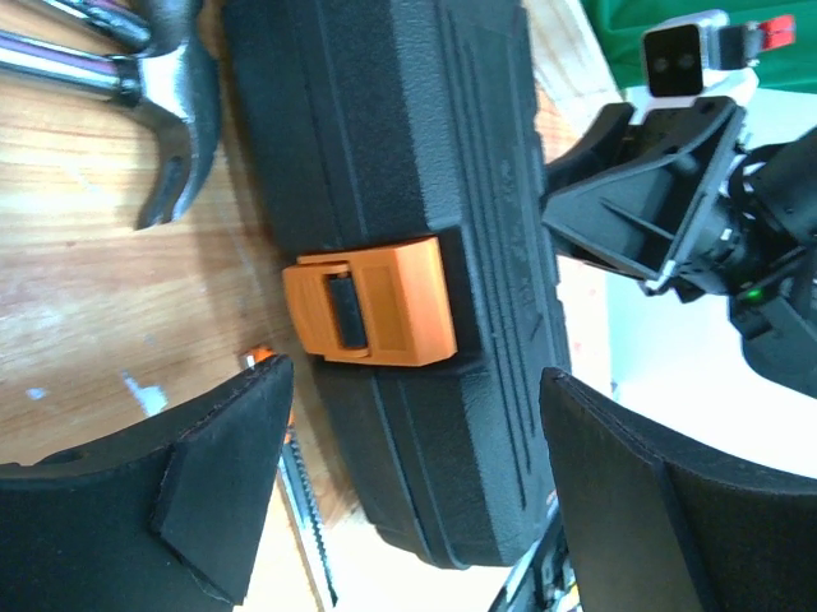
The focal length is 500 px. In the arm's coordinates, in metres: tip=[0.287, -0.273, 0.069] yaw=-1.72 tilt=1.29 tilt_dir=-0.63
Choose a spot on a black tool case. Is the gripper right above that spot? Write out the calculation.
Black tool case: pixel (389, 109)
Spot straight below the gripper: (404, 372)
Gap right in the image ≈ -0.032 m
Gap up in the image ≈ 0.066 m
Image right, in the arm's axes = (cos(yaw), sin(yaw)) = (cos(-1.72), sin(-1.72)) = (-0.149, -0.989)
Image up, in the arm's axes = (-sin(yaw), cos(yaw)) = (0.989, -0.149)
Move = gap right * image right + gap up * image up = -0.032 * (-0.149, -0.989) + 0.066 * (0.989, -0.149) = (0.070, 0.022) m
Target = tip + move = (0.287, -0.273) + (0.070, 0.022) = (0.357, -0.251) m
Length of the move = sqrt(0.070^2 + 0.022^2) = 0.073 m
Lined up (within 0.02 m)? 0.073 >= 0.02, so no
